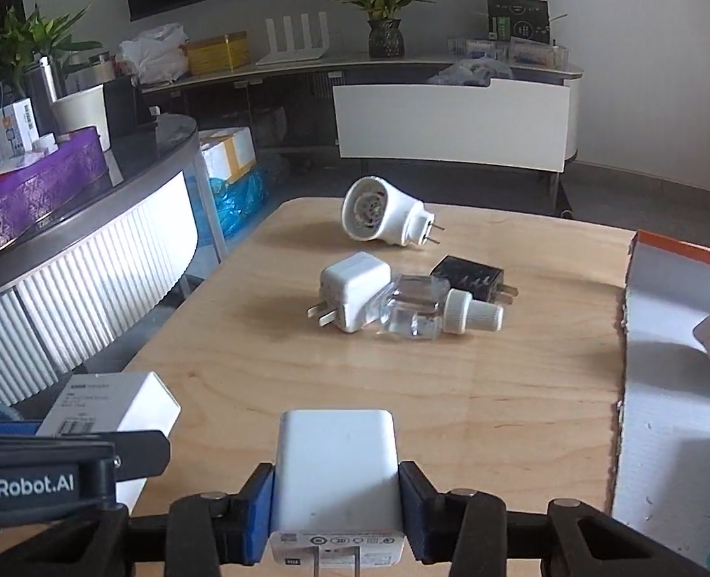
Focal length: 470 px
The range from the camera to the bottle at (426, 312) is 28.4 cm.
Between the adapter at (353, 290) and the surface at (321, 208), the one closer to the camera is the adapter at (353, 290).
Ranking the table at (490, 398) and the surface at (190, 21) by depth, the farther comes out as the surface at (190, 21).
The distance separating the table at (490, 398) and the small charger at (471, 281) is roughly 9.1 cm.
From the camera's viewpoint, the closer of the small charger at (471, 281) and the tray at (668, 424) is the tray.
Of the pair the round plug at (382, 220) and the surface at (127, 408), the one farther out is the round plug at (382, 220).
